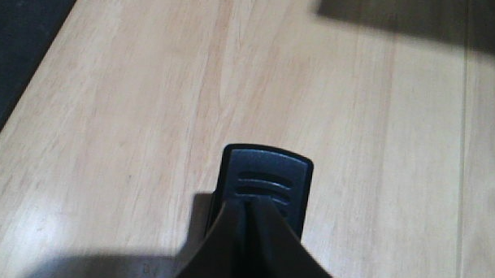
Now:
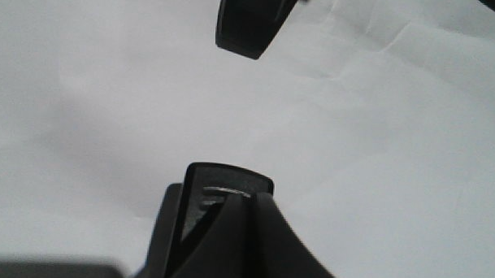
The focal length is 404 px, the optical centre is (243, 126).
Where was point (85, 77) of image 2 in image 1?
[152, 82]
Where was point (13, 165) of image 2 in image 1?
[103, 153]
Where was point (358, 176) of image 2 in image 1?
[387, 156]
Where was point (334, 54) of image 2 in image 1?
[364, 47]
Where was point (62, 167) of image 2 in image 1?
[138, 154]
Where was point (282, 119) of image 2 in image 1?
[316, 108]
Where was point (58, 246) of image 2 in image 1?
[139, 214]
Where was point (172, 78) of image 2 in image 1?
[221, 79]
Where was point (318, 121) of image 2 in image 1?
[349, 109]
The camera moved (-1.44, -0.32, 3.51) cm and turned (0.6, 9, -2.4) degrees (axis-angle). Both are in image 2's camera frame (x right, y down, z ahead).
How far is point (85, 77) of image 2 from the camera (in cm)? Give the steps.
Same point in image 1: (152, 82)
Lens distortion: small
Corrected for the turn = (152, 82) rotated by (-0.6, -9, 2.4) degrees = (84, 79)
Disparity in y = 79 - 77 = 2 px, too small to triangulate
Estimated depth ≈ 18.9 cm
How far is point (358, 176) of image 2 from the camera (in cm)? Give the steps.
Same point in image 1: (387, 156)
Lens distortion: small
Corrected for the turn = (387, 156) rotated by (-0.6, -9, 2.4) degrees = (317, 163)
Disparity in x = 317 - 358 = -41 px
Pixels from centre = 317 - 243 = 74 px
Depth = (focal length · move right - pixels from centre · move ahead) / disparity = (404 · (-1.44) - 74 · 3.51) / (-41) = (-581.76 - 259.74) / (-41) = -841.5 / (-41) = 20.5 cm
